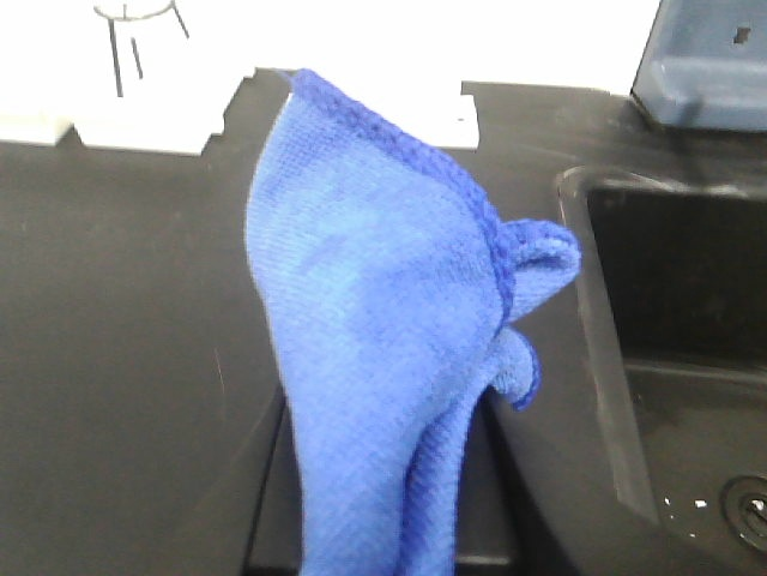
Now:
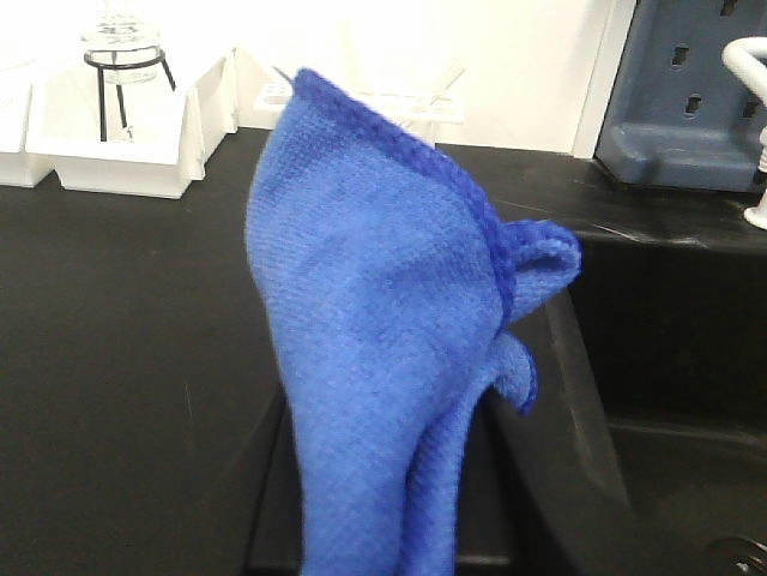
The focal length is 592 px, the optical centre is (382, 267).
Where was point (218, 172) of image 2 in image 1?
[238, 122]
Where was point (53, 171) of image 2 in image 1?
[72, 127]
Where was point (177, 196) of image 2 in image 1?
[198, 152]
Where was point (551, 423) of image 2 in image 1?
[574, 392]
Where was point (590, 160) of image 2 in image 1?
[627, 96]
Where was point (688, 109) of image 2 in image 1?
[736, 40]
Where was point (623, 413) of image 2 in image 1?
[649, 357]
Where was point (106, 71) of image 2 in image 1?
[117, 23]
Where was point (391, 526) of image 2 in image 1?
moved
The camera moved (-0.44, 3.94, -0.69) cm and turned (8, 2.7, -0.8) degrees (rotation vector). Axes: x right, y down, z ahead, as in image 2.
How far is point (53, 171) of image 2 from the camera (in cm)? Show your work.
Match in image 1: (72, 127)
Lens distortion: small
Corrected for the turn = (72, 127) rotated by (-8, -2.7, 0.8) degrees = (45, 205)
Disparity in y = 205 − 171 = 34 px
Pixels from centre = 205 − 267 = -62 px
Depth = (focal length × move down − pixels from centre × move ahead) ÷ disparity = (592 × 3.94 − (-62) × (-0.69)) ÷ 34 = (2332.48 − 42.78) ÷ 34 = 2289.7 ÷ 34 = 67.3 cm
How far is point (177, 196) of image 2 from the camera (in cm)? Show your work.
Match in image 1: (198, 152)
Lens distortion: small
Corrected for the turn = (198, 152) rotated by (-8, -2.7, 0.8) degrees = (171, 232)
Disparity in y = 232 − 196 = 36 px
Pixels from centre = 232 − 267 = -35 px
Depth = (focal length × move down − pixels from centre × move ahead) ÷ disparity = (592 × 3.94 − (-35) × (-0.69)) ÷ 36 = (2332.48 − 24.15) ÷ 36 = 2308.33 ÷ 36 = 64.1 cm
